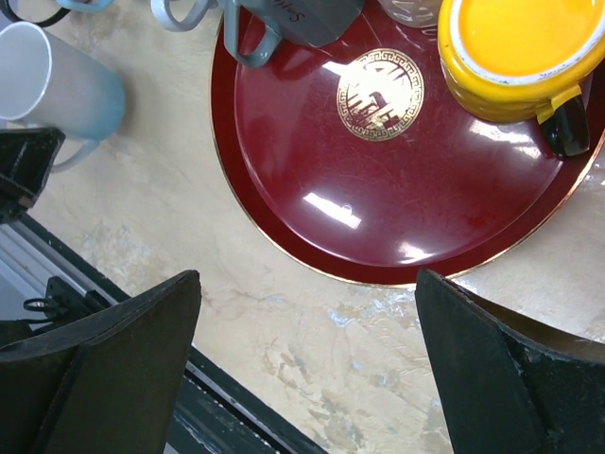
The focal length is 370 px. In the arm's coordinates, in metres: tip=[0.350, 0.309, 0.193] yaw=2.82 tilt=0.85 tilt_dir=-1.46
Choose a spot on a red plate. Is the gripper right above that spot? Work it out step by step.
Red plate: pixel (369, 199)
Where the gripper would land: (401, 229)
Offset right in the image ≈ -0.027 m
Offset up in the image ≈ 0.025 m
Image right, in the arm's axes = (cos(yaw), sin(yaw)) = (cos(2.82), sin(2.82)) = (-0.949, 0.316)
Image up, in the arm's axes = (-sin(yaw), cos(yaw)) = (-0.316, -0.949)
Move = offset right · image right + offset up · image up = -0.027 · (-0.949, 0.316) + 0.025 · (-0.316, -0.949) = (0.018, -0.032) m
Goal = tip + move = (0.350, 0.309) + (0.018, -0.032) = (0.368, 0.277) m
Distance to move = √(0.018² + (-0.032)²) = 0.037 m
Lined up (within 0.02 m)? 0.037 ≥ 0.02, so no
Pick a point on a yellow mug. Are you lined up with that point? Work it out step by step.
Yellow mug: pixel (513, 68)
Where the gripper would land: (401, 229)
Offset right in the image ≈ 0.073 m
Offset up in the image ≈ 0.094 m
Image right, in the arm's axes = (cos(yaw), sin(yaw)) = (cos(2.82), sin(2.82)) = (-0.949, 0.316)
Image up, in the arm's axes = (-sin(yaw), cos(yaw)) = (-0.316, -0.949)
Move = offset right · image right + offset up · image up = 0.073 · (-0.949, 0.316) + 0.094 · (-0.316, -0.949) = (-0.099, -0.066) m
Goal = tip + move = (0.350, 0.309) + (-0.099, -0.066) = (0.251, 0.243) m
Distance to move = √((-0.099)² + (-0.066)²) = 0.119 m
Lined up (within 0.02 m)? 0.119 ≥ 0.02, so no
